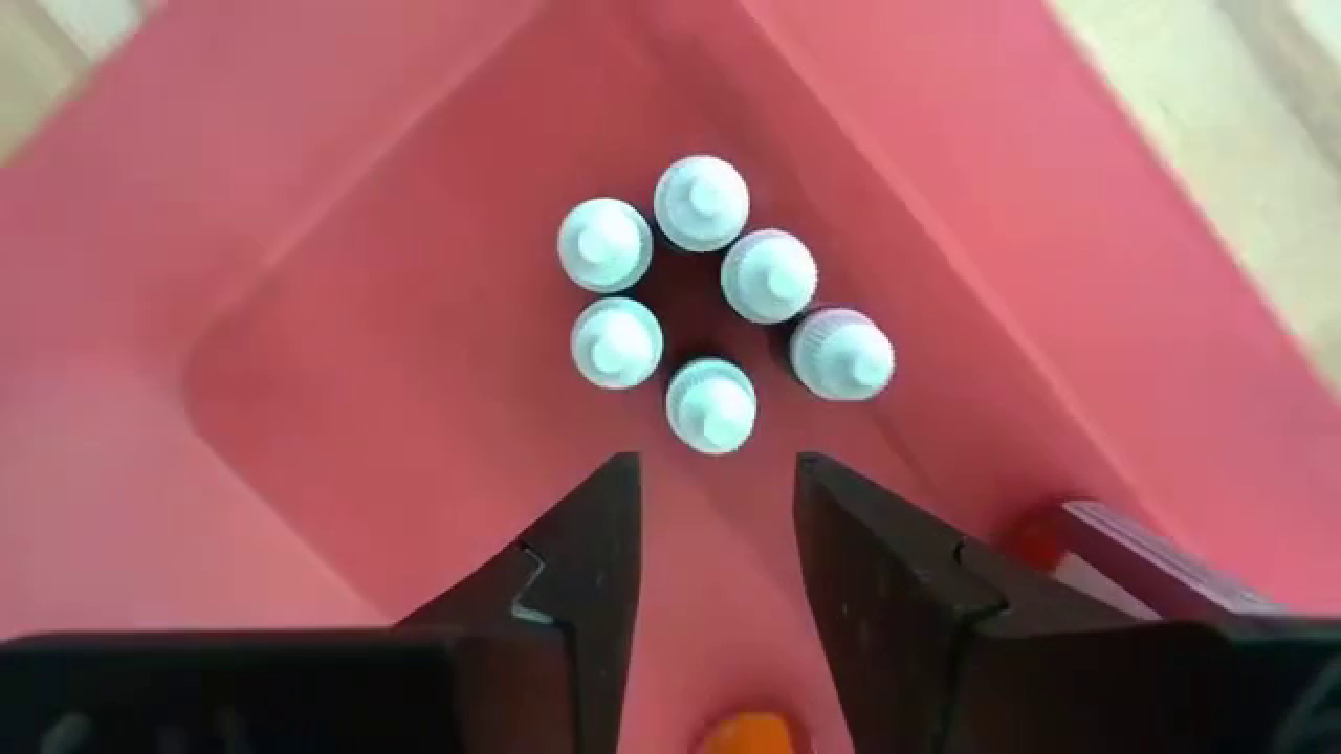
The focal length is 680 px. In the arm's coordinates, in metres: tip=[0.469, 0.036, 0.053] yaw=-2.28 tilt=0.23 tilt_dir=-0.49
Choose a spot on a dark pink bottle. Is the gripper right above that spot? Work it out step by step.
Dark pink bottle: pixel (1132, 553)
Spot straight below the gripper: (729, 469)
Gap right in the picture ≈ 0.085 m
Gap up in the picture ≈ -0.023 m
Picture right, in the arm's axes = (cos(yaw), sin(yaw)) = (cos(-2.28), sin(-2.28)) = (-0.651, -0.759)
Picture up, in the arm's axes = (-sin(yaw), cos(yaw)) = (0.759, -0.651)
Move = gap right * picture right + gap up * picture up = 0.085 * (-0.651, -0.759) + (-0.023) * (0.759, -0.651) = (-0.073, -0.050) m
Target = tip + move = (0.469, 0.036) + (-0.073, -0.050) = (0.396, -0.014) m
Distance to move = sqrt((-0.073)^2 + (-0.050)^2) = 0.088 m
Lined up (within 0.02 m)? 0.088 >= 0.02, so no
